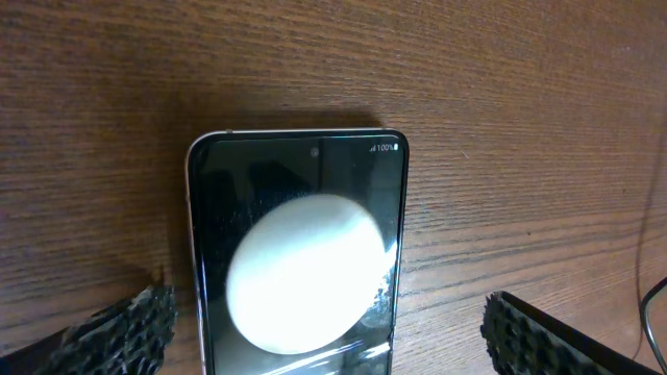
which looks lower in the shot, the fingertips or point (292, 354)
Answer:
point (292, 354)
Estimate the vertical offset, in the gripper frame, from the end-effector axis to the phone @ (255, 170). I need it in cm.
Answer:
up 4
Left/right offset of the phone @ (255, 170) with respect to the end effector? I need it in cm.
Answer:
left 2
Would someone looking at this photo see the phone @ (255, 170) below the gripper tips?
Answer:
no
